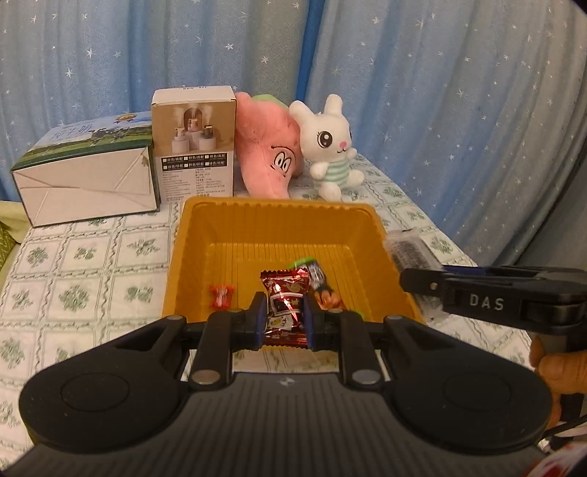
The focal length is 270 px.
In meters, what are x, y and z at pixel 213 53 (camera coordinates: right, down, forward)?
(-0.177, -0.433, 0.543)

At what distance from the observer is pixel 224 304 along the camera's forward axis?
0.297 m

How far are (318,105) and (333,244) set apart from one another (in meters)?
0.368

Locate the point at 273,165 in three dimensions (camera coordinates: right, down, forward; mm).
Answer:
(-23, -113, 457)

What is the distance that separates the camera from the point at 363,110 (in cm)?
64.0

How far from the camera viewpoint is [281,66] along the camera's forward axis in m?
0.522

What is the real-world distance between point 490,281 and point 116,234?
454 mm

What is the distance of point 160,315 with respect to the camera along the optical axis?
0.945 ft

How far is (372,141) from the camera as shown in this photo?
0.745 m

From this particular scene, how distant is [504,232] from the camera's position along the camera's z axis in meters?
0.899

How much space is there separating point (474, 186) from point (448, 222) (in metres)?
0.198

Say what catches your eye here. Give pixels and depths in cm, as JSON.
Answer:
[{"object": "white rabbit plush", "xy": [332, 145], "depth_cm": 44.8}, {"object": "dark red candy packet", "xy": [284, 305], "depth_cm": 14.2}, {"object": "orange tray", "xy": [279, 211], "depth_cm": 37.2}, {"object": "darker snack packet", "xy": [321, 286], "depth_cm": 32.7}, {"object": "small red wrapped sweet", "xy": [221, 295], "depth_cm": 30.0}, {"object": "pink plush", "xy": [268, 147], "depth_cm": 45.2}]

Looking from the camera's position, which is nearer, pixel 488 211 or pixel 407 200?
pixel 407 200

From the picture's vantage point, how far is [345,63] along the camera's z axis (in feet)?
1.771

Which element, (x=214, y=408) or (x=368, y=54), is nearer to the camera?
(x=214, y=408)

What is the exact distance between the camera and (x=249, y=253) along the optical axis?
1.243 feet

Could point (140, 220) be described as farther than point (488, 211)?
No

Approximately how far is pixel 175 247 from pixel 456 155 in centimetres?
83.9
